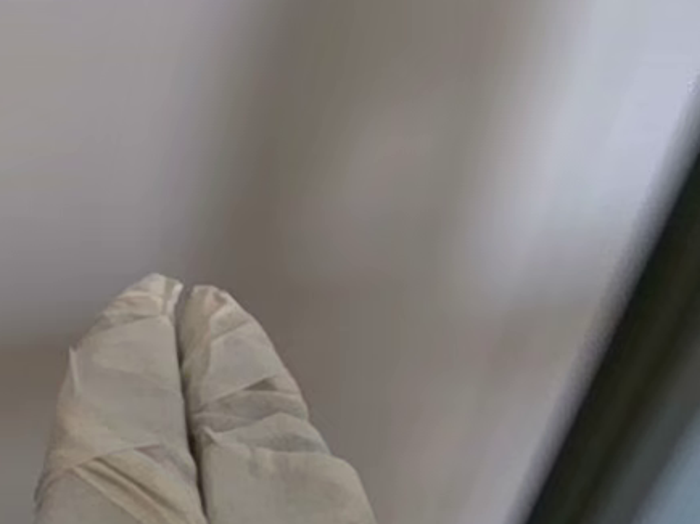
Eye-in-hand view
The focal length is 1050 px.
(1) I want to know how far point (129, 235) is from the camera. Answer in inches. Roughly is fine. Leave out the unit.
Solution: 25
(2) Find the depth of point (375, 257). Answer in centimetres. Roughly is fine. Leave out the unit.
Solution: 72
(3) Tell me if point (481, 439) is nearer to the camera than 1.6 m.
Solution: yep
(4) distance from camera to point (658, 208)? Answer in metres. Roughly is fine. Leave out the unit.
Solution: 0.78
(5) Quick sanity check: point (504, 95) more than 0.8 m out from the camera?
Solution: nope
